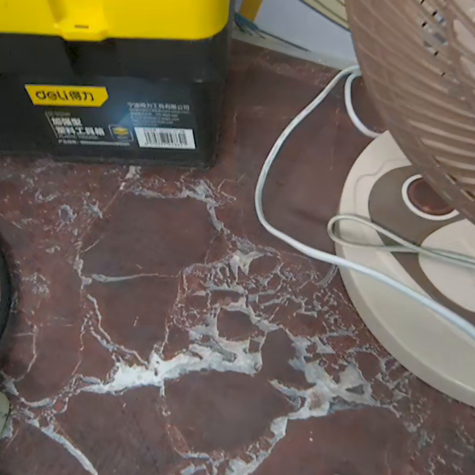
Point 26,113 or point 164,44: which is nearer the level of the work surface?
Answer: Of point 26,113 and point 164,44, point 26,113 is lower.
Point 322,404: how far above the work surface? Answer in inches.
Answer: Measured up from the work surface, point 322,404 is at 0.0 inches.
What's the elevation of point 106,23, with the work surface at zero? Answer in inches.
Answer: Relative to the work surface, the height of point 106,23 is 5.4 inches.
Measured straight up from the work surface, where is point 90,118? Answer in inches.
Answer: Measured up from the work surface, point 90,118 is at 2.2 inches.
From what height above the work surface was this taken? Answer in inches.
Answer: The camera is 11.7 inches above the work surface.
